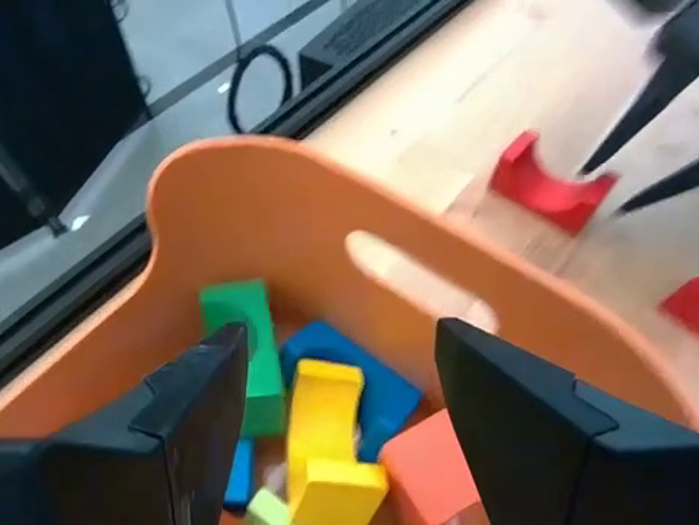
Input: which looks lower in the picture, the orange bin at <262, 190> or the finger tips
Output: the finger tips
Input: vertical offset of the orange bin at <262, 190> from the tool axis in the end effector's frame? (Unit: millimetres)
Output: up by 22 millimetres
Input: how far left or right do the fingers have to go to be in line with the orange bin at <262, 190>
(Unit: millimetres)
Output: left by 23 millimetres
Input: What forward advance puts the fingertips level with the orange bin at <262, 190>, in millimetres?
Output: 80 millimetres
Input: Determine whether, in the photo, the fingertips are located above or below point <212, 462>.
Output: above
